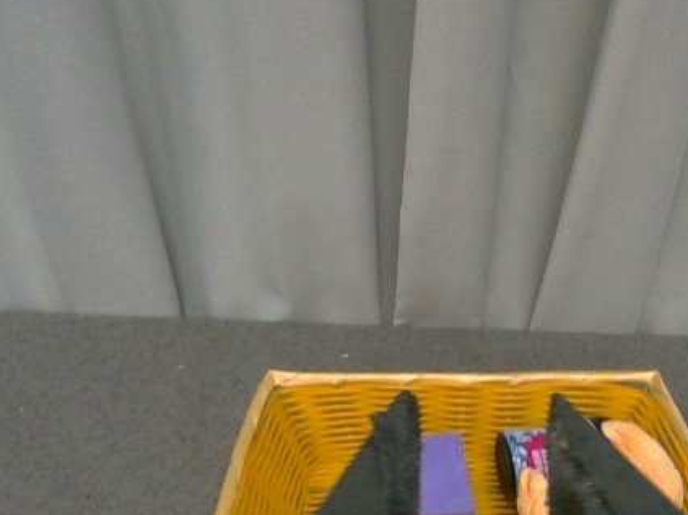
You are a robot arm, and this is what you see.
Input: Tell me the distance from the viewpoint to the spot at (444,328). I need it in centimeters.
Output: 58.8
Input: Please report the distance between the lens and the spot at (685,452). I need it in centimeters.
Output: 37.6
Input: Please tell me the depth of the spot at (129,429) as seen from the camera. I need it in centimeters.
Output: 50.0
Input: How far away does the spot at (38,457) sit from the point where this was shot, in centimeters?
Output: 48.0
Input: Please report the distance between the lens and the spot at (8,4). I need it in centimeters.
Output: 47.3
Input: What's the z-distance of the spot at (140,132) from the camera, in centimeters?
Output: 53.0
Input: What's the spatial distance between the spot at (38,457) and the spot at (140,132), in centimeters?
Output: 25.4
